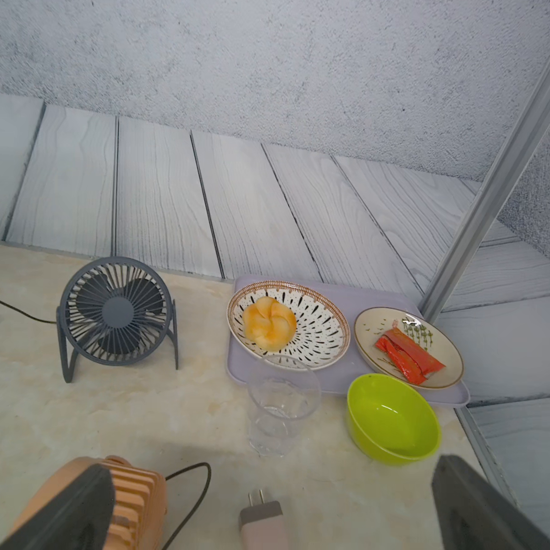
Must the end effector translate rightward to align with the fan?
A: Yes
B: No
B
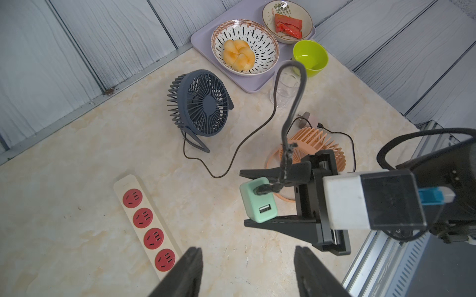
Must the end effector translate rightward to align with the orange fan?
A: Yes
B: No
A
